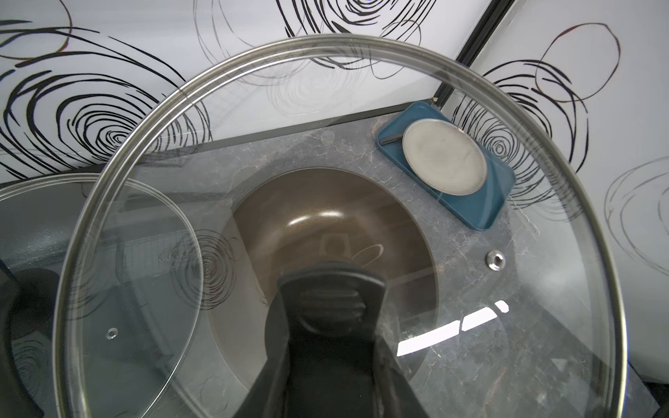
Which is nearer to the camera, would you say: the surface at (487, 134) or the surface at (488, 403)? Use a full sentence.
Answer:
In this photo, of the surface at (487, 134) and the surface at (488, 403), the one closer to the camera is the surface at (488, 403).
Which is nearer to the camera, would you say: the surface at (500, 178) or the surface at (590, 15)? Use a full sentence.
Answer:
In this photo, of the surface at (500, 178) and the surface at (590, 15), the one closer to the camera is the surface at (590, 15).
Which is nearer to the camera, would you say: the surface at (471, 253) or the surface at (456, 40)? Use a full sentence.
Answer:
In this photo, of the surface at (471, 253) and the surface at (456, 40), the one closer to the camera is the surface at (471, 253).
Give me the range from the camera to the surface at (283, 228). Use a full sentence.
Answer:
The surface at (283, 228) has a depth from the camera of 369 mm.
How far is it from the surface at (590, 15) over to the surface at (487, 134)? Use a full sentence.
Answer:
Measured point to point, the surface at (590, 15) and the surface at (487, 134) are 246 mm apart.
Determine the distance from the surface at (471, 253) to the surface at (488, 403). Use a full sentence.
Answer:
Measured point to point, the surface at (471, 253) and the surface at (488, 403) are 229 mm apart.
